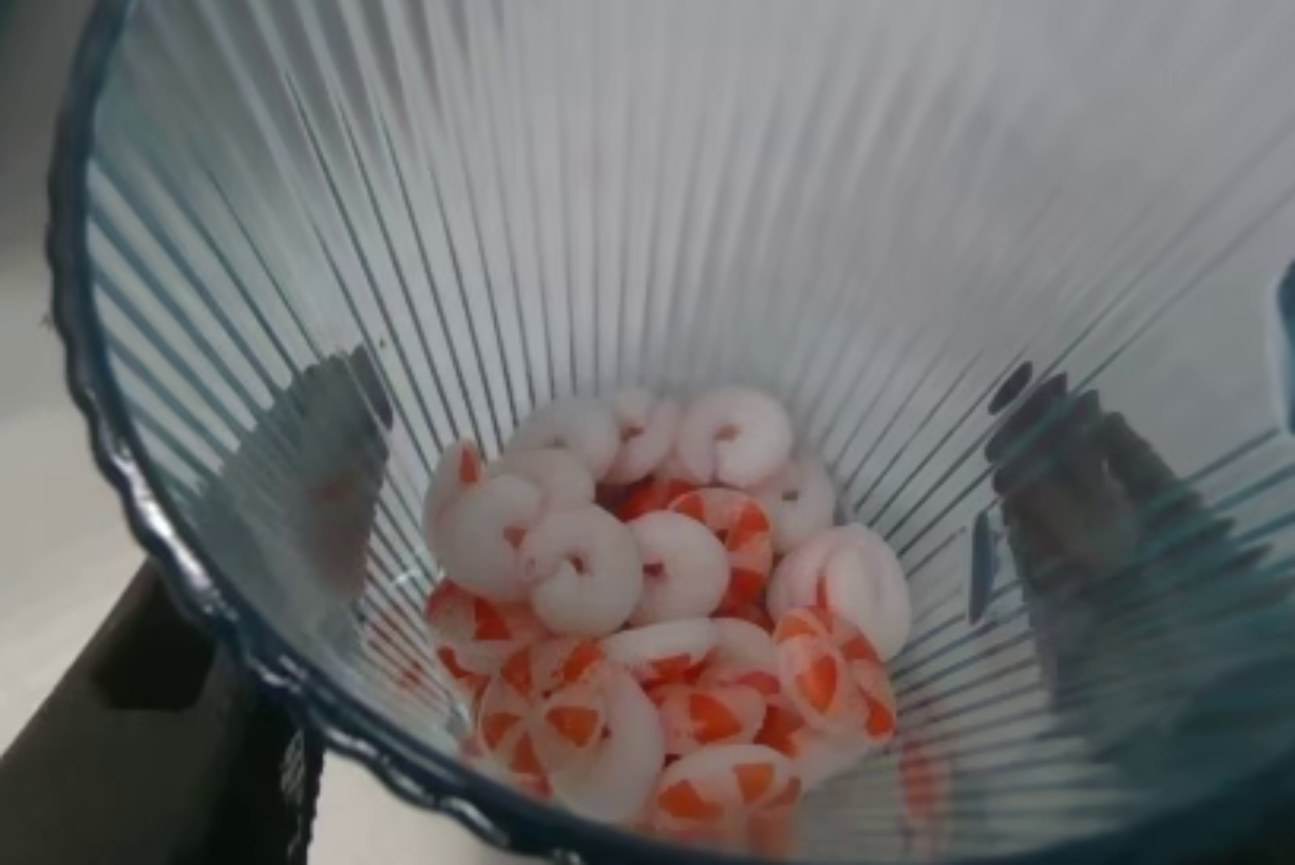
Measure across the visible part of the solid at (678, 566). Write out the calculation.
True span ≈ 1.4 cm
Opposite edges: (676, 514), (680, 618)
Span in the image = √((680 − 676)² + (618 − 514)²) = 104 px
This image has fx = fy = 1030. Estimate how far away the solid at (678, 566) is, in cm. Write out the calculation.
Depth = focal length × true span / span in the image = 1030 × 1.4 / 104 = 13.9 cm
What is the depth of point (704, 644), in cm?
12.6
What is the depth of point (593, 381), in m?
0.159
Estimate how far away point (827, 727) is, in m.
0.122
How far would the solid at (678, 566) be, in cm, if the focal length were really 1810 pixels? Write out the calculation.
Depth = focal length × true span / span in the image = 1810 × 1.4 / 104 = 24.4 cm
